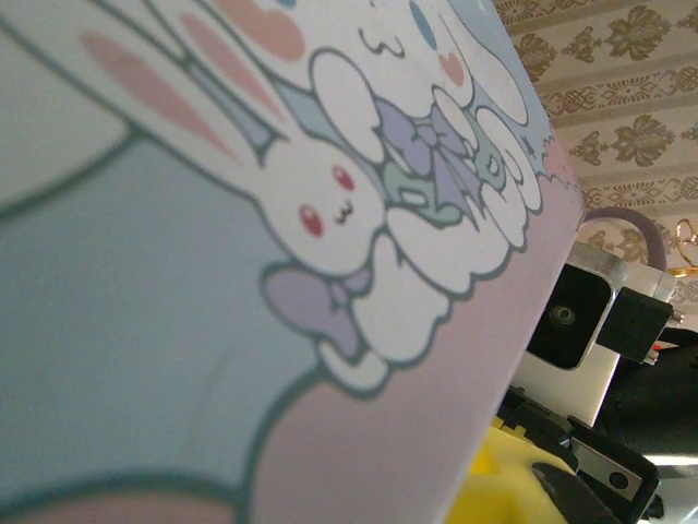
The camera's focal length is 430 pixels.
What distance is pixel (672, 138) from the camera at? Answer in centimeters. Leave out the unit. 55.7
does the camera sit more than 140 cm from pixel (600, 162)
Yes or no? No
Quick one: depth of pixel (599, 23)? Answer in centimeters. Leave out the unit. 56.9
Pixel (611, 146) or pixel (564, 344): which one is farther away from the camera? pixel (611, 146)
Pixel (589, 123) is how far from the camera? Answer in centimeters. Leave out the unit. 59.0
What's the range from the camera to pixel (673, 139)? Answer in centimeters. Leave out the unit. 55.7
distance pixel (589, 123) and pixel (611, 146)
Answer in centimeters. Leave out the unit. 4.4
